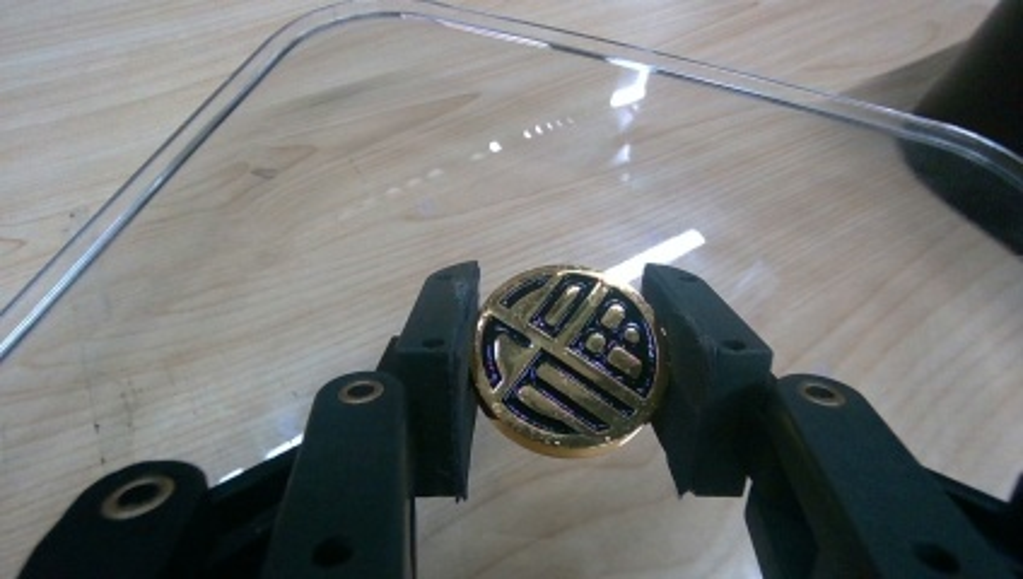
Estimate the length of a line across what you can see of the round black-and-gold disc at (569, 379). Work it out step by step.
Actual size ~ 3.5 cm
Opposite edges: (569, 266), (569, 454)
Size in pixels = 454 - 266 = 188 px
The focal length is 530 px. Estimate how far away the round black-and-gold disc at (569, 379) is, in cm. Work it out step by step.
Depth = focal length * actual size / size in pixels = 530 * 3.5 / 188 = 9.9 cm
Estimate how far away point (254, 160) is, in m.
0.200
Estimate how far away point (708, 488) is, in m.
0.081
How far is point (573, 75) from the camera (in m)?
0.238
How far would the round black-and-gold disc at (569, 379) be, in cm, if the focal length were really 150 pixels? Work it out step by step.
Depth = focal length * actual size / size in pixels = 150 * 3.5 / 188 = 2.8 cm
